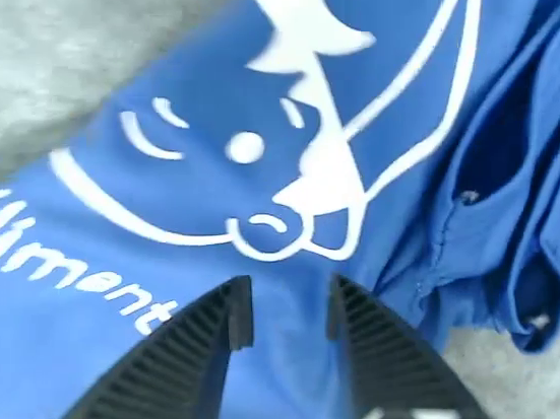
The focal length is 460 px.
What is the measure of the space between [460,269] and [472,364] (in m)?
0.05

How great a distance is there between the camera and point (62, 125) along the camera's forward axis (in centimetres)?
15.2

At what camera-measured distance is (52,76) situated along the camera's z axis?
0.15 meters

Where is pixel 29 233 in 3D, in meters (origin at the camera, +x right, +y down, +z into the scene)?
(-0.090, 0.009, 0.166)

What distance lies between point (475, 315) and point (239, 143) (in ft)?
0.37

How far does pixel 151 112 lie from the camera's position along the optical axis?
0.15 m

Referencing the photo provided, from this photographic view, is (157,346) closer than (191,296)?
Yes

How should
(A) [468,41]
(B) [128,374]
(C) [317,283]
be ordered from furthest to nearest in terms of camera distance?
(C) [317,283], (A) [468,41], (B) [128,374]

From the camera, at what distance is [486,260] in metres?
0.17

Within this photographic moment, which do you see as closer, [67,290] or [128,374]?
[128,374]

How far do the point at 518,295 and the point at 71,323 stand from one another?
17.3 centimetres

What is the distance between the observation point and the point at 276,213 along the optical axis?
6.43 inches

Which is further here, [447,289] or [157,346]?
[447,289]

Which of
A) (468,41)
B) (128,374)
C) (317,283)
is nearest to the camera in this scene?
(128,374)

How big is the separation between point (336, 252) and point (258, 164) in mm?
44

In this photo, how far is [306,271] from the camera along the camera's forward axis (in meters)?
0.17

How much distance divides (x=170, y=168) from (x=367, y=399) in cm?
10.2

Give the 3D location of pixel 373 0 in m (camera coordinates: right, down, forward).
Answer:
(0.028, -0.062, 0.136)

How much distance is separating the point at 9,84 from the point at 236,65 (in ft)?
0.24

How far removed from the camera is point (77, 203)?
16.1 centimetres

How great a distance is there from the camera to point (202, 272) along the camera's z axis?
0.565 feet

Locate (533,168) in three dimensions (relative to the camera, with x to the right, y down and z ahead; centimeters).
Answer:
(8.4, -1.3, 15.3)

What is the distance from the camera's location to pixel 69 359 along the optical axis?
188 millimetres
